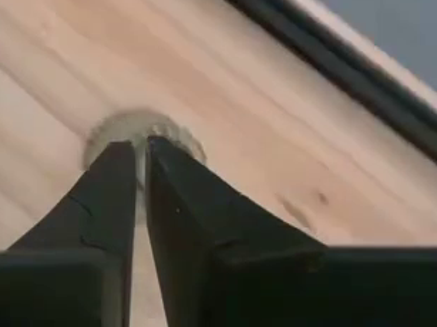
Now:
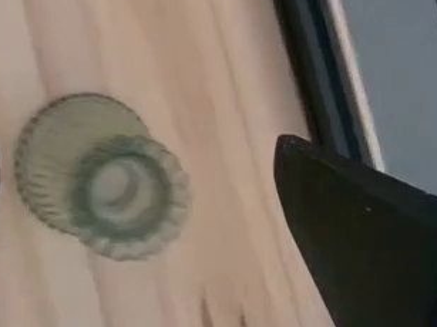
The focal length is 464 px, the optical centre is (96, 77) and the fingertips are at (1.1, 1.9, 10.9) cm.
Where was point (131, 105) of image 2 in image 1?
[142, 107]
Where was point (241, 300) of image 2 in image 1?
[315, 187]
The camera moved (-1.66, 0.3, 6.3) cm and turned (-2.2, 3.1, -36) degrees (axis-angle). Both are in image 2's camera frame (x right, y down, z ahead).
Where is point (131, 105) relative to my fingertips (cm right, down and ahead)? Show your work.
In image 1: (142, 107)
Lens distortion: small
Corrected for the turn = (142, 107) rotated by (2.2, -3.1, 36) degrees = (97, 104)
Parallax in x = 97 − 131 = -34 px
Pixels from centre = 97 − 96 = 1 px
Depth = (focal length × move right − pixels from centre × move ahead) / parallax = (464 × (-1.66) − 1 × 6.3) / (-34) = (-770.24 − 6.3) / (-34) = -776.54 / (-34) = 22.8 cm
Right of the camera = (x − centre x) × depth / focal length = (131 − 96) × 22.8 / 464 = 1.7 cm
Down from the camera = (y − centre y) × depth / focal length = (105 − 77) × 22.8 / 464 = 1.4 cm
Offset = (right, down, depth) − fingertips = (1.7, 1.4, 22.8) − (1.1, 1.9, 10.9) = (0.6, -0.5, 11.9) cm
Between the fingers? no
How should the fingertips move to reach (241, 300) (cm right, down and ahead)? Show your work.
In image 1: (315, 187)
Lens distortion: small
Corrected for the turn = (315, 187) rotated by (2.2, -3.1, 36) degrees = (187, 264)
Parallax in x = 187 − 241 = -54 px
Pixels from centre = 187 − 96 = 91 px
Depth = (focal length × move right − pixels from centre × move ahead) / parallax = (464 × (-1.66) − 91 × 6.3) / (-54) = (-770.24 − 573.3) / (-54) = -1343.54 / (-54) = 24.9 cm
Right of the camera ≈ 7.8 cm
Down from the camera ≈ 12.1 cm
Offset = (right, down, depth) − fingertips = (7.8, 12.1, 24.9) − (1.1, 1.9, 10.9) = (6.7, 10.2, 14.0) cm
Between the fingers? no
